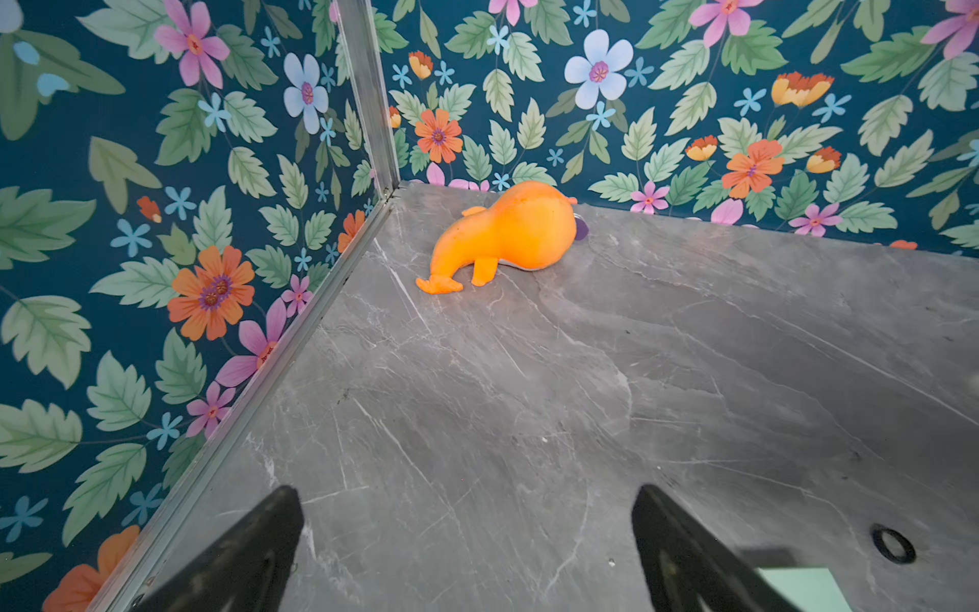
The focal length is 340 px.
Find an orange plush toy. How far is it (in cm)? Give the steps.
Location: (521, 232)
Opposite edges: (432, 259), (572, 211)
Apparent span = sqrt((572 - 432)^2 + (259 - 211)^2) = 148 px
Real span: about 19.1 cm
Depth = focal length * real span / apparent span = 340 * 19.1 / 148 = 43.9 cm
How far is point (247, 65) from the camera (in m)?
0.38
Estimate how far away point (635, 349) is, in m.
0.40
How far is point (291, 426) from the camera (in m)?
0.35
